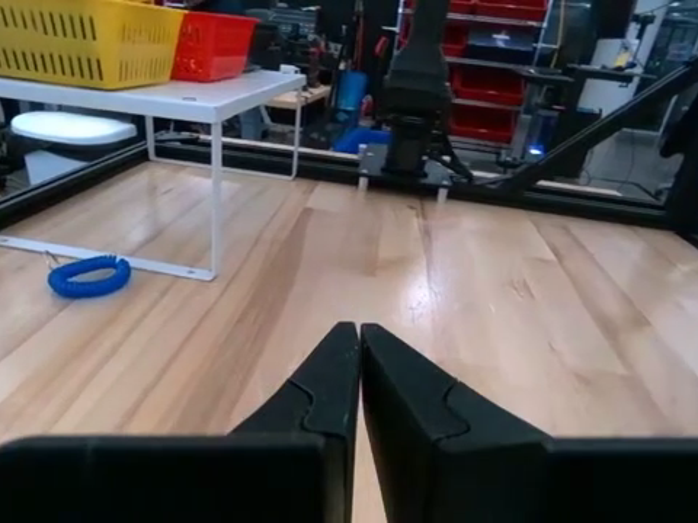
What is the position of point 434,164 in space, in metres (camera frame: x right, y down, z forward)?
(0.120, -0.138, 0.683)

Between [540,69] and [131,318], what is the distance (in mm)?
3994

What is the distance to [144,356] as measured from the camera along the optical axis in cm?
28.1

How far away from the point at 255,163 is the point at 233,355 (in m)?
0.426

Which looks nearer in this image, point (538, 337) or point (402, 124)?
point (538, 337)

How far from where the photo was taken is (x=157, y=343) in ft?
0.962

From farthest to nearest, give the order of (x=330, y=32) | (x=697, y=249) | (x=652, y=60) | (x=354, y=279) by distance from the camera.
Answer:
(x=652, y=60)
(x=330, y=32)
(x=697, y=249)
(x=354, y=279)

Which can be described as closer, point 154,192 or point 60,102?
point 60,102

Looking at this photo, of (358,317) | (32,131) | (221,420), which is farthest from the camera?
(32,131)

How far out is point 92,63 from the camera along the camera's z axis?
30.3cm

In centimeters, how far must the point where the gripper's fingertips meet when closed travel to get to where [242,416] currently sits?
16.4

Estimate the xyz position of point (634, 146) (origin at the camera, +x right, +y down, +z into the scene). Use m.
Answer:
(2.224, -0.903, 3.813)

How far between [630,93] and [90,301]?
4.117 m

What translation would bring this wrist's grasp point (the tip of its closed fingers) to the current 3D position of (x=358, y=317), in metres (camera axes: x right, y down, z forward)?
(0.004, 0.022, 0.244)

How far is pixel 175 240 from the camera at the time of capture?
0.432m

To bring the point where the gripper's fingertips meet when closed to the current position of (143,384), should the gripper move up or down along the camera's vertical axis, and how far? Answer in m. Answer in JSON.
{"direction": "down", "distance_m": 0.050}

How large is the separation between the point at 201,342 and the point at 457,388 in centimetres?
25.6

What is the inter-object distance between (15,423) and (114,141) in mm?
1697

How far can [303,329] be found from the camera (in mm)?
330

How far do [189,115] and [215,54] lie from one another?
5.26 inches

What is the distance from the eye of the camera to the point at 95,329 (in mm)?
298

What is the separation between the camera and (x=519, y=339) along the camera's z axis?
1.167 ft

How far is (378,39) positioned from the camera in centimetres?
354.3

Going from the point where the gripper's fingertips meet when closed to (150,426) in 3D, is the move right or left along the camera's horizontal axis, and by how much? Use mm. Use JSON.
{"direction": "left", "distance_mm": 104}

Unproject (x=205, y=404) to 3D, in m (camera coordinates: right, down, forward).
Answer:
(-0.079, 0.078, 0.252)

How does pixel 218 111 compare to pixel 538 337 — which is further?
pixel 538 337

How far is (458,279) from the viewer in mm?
433
